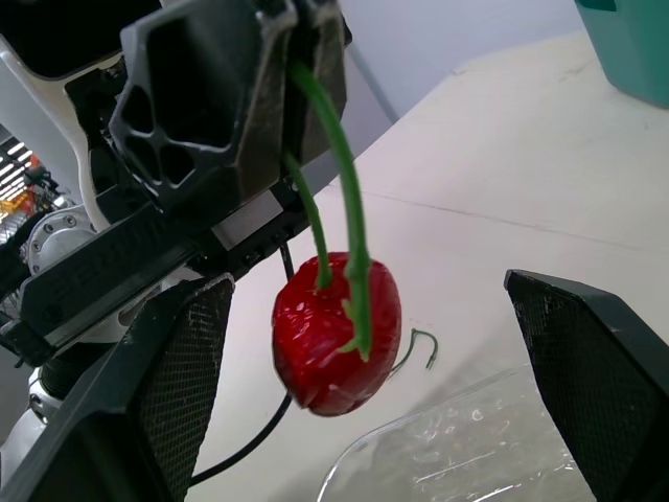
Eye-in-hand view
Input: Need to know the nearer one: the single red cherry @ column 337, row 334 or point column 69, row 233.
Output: single red cherry @ column 337, row 334
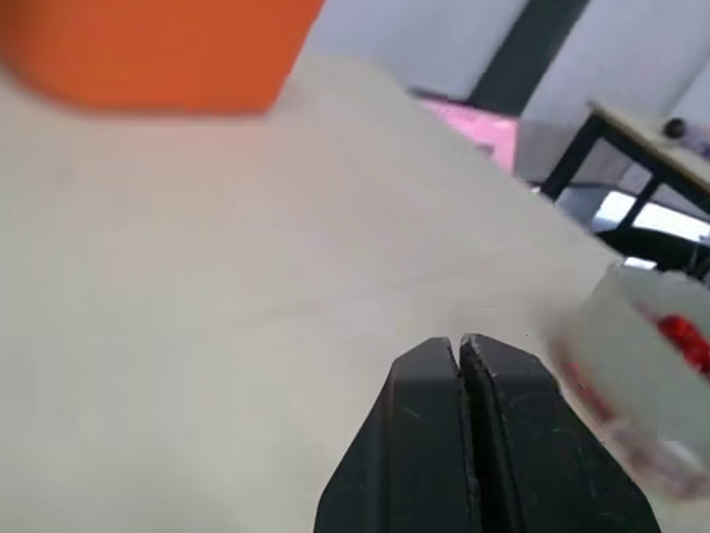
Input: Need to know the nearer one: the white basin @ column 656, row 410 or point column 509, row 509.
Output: point column 509, row 509
